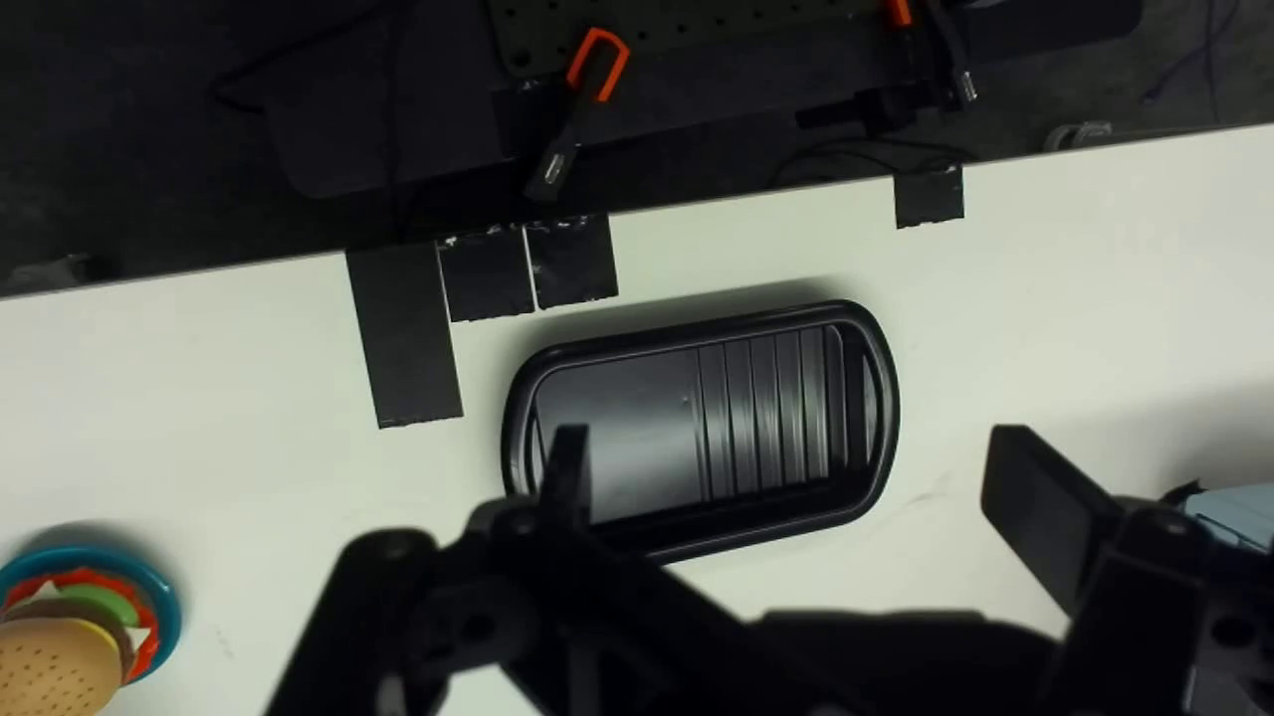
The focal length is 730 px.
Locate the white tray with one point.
not visible

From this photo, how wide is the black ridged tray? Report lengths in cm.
approximately 15.1 cm

